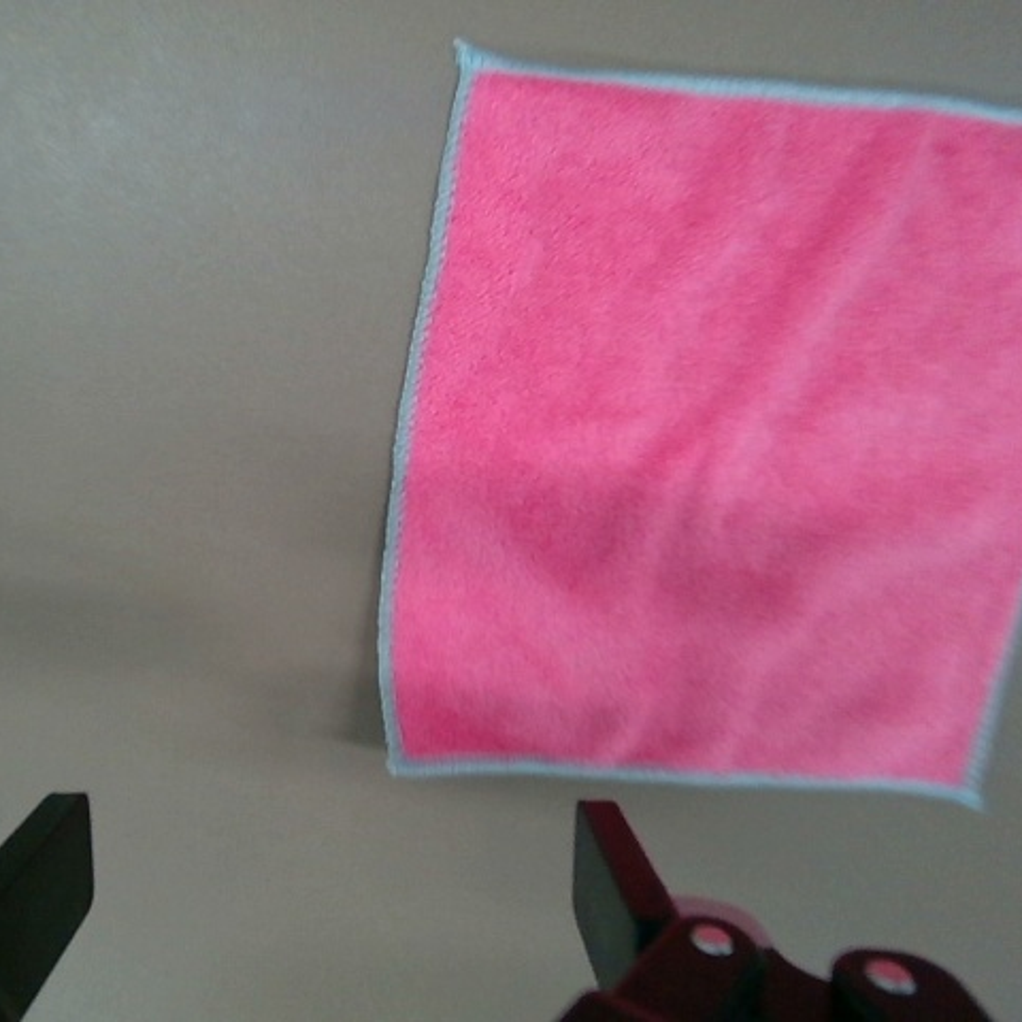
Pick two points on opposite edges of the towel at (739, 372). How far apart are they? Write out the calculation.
Real size: about 24.0 cm
Endpoints: (694, 779), (772, 83)
Size in the image = sqrt((772 - 694)^2 + (779 - 83)^2) = 700 px
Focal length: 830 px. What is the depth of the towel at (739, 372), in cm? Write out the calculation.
Depth = focal length * real size / size in the image = 830 * 24.0 / 700 = 28.5 cm
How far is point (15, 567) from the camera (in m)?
0.284
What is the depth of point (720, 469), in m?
0.281
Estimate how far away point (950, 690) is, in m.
0.302
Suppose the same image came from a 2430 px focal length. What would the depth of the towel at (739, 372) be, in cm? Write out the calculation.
Depth = focal length * real size / size in the image = 2430 * 24.0 / 700 = 83.3 cm
